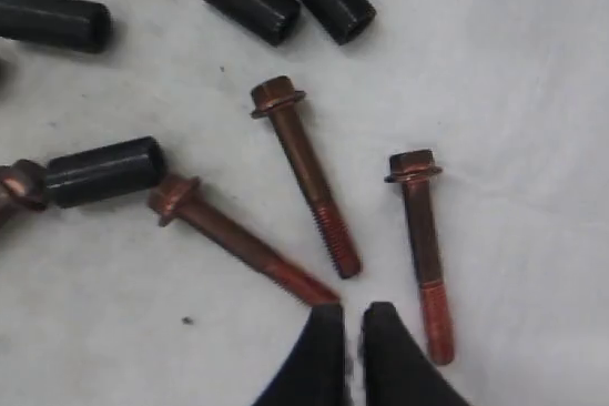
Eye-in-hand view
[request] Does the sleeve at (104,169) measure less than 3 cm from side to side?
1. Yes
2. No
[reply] 1. Yes
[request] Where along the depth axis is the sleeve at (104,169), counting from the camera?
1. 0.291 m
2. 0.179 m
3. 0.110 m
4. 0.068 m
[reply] 2. 0.179 m
